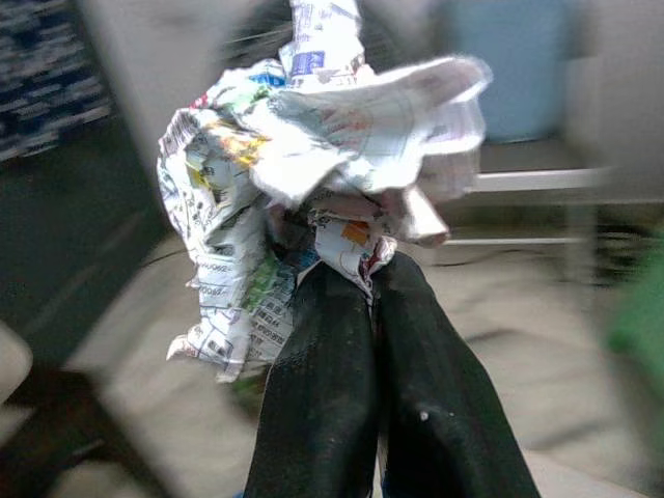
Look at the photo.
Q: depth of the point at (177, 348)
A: 3.7 inches from the camera.
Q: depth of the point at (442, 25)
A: 38.9 inches from the camera.
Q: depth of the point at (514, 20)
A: 36.8 inches from the camera.
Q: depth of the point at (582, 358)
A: 36.3 inches from the camera.
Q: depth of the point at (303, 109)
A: 3.0 inches from the camera.
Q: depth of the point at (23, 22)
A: 36.1 inches from the camera.
